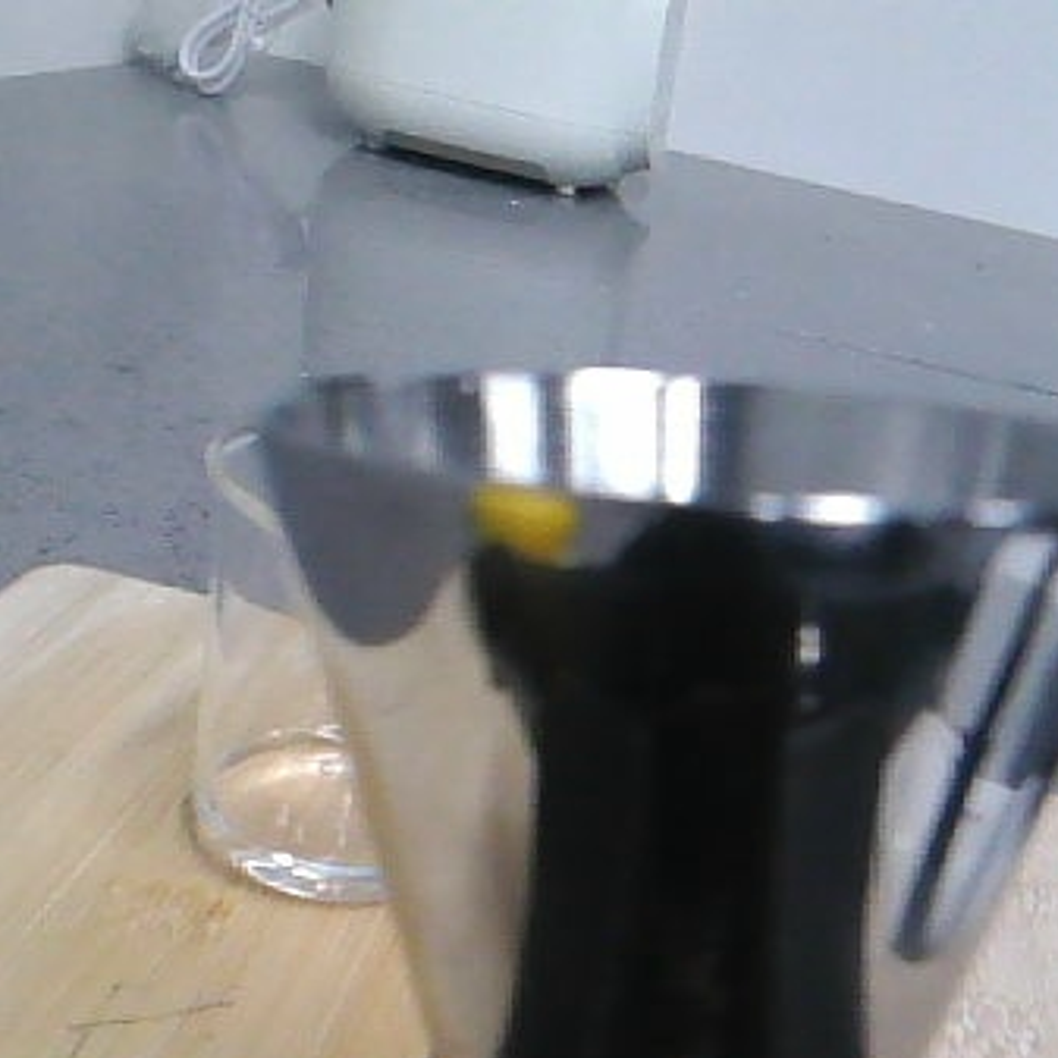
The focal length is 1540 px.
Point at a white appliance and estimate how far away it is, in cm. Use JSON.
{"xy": [500, 64], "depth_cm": 93.0}
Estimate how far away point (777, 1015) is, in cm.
7.0
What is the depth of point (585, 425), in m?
0.12
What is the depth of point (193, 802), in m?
0.25
